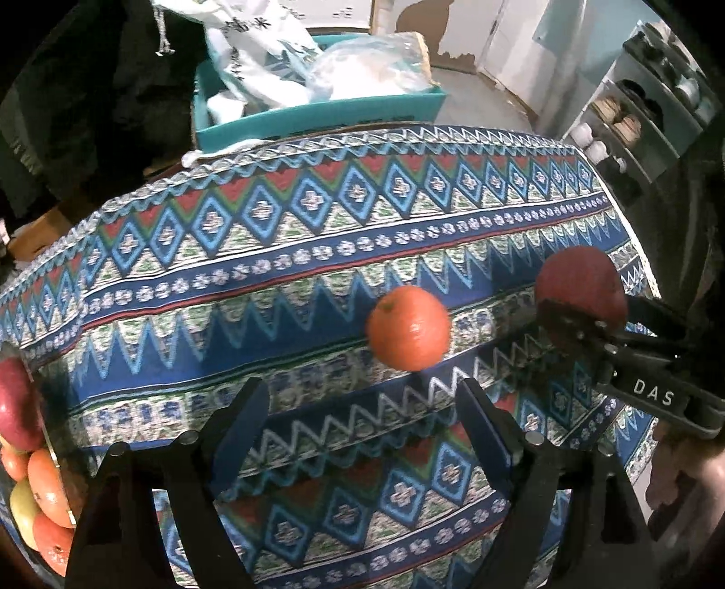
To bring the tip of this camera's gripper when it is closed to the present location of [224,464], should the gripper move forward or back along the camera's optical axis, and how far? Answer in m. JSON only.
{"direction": "back", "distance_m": 0.064}

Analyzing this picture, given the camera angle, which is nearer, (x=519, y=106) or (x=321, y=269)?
(x=321, y=269)

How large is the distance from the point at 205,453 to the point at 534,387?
0.700ft

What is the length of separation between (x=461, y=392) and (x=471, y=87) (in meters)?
1.636

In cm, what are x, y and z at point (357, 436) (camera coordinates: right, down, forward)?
(-0.2, 7.7, 15.1)

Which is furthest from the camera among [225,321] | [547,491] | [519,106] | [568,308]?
[519,106]

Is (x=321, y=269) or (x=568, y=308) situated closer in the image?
(x=568, y=308)

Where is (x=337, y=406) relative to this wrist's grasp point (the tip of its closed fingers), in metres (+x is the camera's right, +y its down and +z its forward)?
(-0.014, 0.024, 0.025)

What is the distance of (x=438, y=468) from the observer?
0.149m

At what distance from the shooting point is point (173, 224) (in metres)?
0.160

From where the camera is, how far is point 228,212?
0.571 ft

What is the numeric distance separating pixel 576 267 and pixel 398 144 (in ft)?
0.555

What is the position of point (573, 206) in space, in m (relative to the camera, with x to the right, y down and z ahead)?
(0.257, -0.120, 0.246)

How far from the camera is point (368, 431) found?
0.153 meters

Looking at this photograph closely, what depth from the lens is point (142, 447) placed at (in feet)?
0.356

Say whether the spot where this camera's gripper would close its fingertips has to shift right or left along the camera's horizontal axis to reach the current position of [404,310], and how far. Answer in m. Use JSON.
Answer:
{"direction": "right", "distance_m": 0.023}

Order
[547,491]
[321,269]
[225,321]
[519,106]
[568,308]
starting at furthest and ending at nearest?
[519,106] > [321,269] > [225,321] > [568,308] > [547,491]

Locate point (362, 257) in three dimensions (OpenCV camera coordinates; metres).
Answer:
(0.001, -0.034, 0.191)

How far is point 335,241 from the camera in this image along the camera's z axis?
0.190 meters

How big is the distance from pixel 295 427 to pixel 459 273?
6.18 inches

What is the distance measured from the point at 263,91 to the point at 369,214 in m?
0.272

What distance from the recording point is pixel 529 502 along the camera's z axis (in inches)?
1.78

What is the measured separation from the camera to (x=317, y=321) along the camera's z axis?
0.564ft

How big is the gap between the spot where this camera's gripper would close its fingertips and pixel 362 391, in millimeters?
35

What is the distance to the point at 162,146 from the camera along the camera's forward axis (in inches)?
17.03

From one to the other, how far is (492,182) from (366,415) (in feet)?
0.778

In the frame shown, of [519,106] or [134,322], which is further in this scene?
[519,106]
